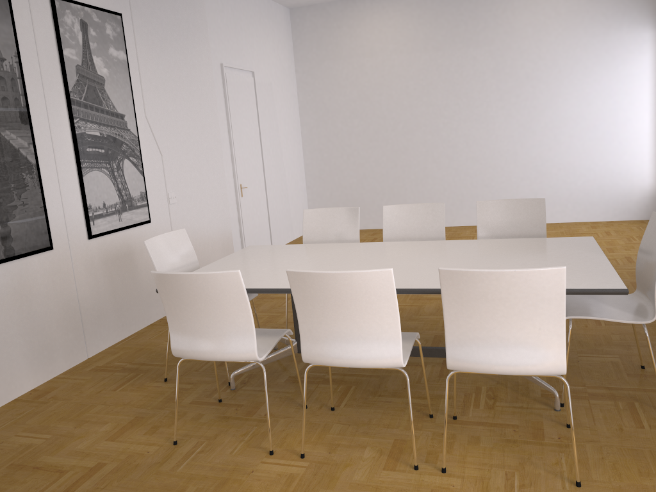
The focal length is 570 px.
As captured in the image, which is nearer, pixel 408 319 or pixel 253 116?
pixel 408 319

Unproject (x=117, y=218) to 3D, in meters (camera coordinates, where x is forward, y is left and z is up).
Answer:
(4.62, 1.71, 0.13)

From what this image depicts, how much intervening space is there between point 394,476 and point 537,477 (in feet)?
1.96

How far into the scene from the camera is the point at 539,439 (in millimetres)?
2662

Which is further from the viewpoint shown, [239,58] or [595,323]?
[239,58]

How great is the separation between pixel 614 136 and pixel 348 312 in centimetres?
670

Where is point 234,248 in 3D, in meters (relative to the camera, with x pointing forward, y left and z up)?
(6.87, 1.13, -0.17)

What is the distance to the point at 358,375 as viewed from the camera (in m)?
3.55

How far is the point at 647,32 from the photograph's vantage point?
7379mm

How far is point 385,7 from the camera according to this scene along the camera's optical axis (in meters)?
8.34

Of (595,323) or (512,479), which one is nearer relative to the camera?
(512,479)

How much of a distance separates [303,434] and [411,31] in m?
6.96

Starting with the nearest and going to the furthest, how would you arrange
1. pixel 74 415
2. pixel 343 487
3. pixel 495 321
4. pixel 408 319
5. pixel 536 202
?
1. pixel 495 321
2. pixel 343 487
3. pixel 74 415
4. pixel 536 202
5. pixel 408 319

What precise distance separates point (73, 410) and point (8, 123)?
73.5 inches

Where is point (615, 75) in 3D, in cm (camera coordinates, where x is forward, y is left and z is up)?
(758, -384, 212)

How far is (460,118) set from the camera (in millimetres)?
8299

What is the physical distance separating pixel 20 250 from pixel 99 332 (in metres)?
0.99

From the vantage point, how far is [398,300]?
5.06 metres

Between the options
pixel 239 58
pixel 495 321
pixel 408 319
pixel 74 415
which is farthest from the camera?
pixel 239 58

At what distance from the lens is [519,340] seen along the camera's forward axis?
228 cm

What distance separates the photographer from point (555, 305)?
7.22 ft

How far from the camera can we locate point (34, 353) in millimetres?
3820

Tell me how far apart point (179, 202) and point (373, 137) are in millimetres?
4067
